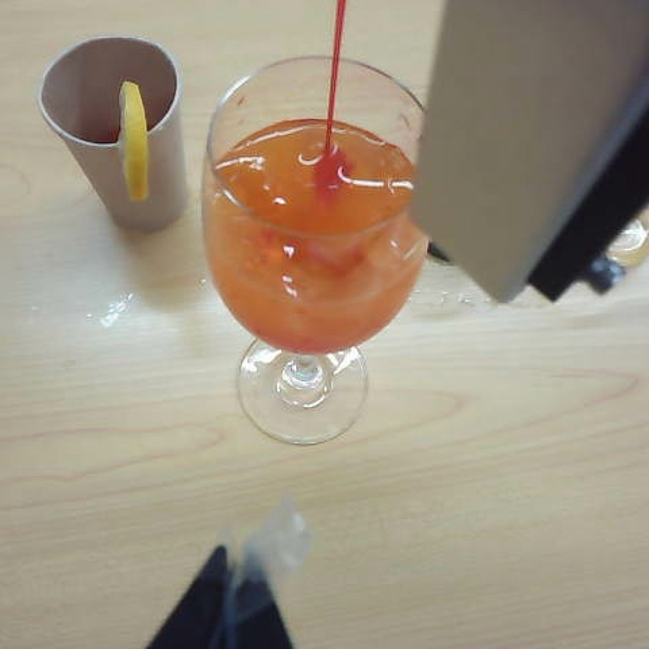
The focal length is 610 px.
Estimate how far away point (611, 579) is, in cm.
30.9
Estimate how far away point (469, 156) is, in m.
0.074
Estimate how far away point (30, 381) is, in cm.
34.7
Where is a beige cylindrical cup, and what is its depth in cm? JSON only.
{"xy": [79, 95], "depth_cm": 34.3}
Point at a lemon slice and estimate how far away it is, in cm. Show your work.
Location: (133, 115)
Endpoints: (133, 83), (133, 199)
Size in the image = 199 - 83 = 116 px
Real size ≈ 5.2 cm
Depth = focal length · real size / size in the image = 610 · 5.2 / 116 = 27.3 cm
